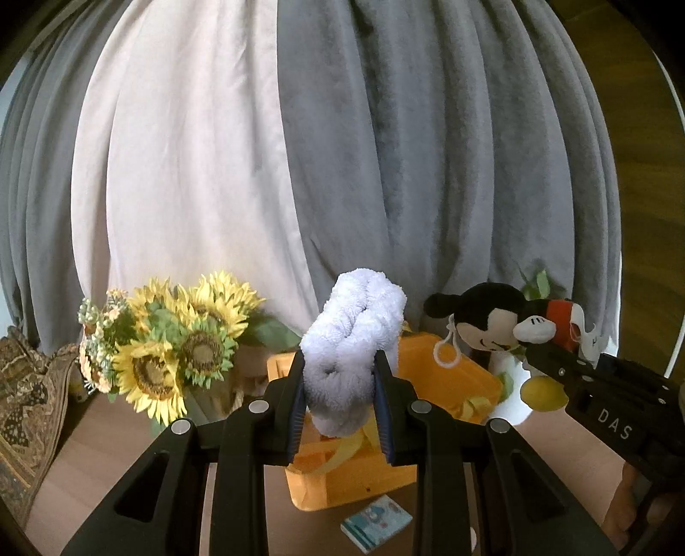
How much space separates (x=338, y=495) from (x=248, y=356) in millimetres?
269

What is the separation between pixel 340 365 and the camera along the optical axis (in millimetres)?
108

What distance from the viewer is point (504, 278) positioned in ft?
1.493

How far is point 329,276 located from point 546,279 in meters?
0.410

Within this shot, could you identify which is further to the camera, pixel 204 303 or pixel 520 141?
pixel 520 141

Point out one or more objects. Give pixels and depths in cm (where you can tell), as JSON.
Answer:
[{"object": "rolled white fluffy towel", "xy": [353, 325], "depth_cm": 12.5}, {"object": "plush toy", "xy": [488, 317], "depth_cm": 16.8}, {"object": "patterned cushion", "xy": [26, 398]}, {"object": "small blue packet", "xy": [377, 522]}, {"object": "orange box", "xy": [454, 381], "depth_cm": 36.6}, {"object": "sunflower bouquet", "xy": [171, 347], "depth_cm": 19.3}]

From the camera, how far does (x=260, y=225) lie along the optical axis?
1.205 ft

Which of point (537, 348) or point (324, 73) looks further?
point (324, 73)

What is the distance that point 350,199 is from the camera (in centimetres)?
36.8

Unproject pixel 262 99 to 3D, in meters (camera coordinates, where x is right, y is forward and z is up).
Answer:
(-0.133, 0.352, 0.330)

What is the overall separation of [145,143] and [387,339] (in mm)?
460

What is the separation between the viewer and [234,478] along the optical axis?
0.046 m

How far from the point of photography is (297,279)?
447 millimetres

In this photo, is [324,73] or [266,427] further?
[324,73]

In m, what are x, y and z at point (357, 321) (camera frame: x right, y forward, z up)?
(0.009, 0.125, -0.015)

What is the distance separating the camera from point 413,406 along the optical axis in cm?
7.5

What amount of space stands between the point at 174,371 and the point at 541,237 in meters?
0.570

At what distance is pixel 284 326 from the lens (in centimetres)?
42.0
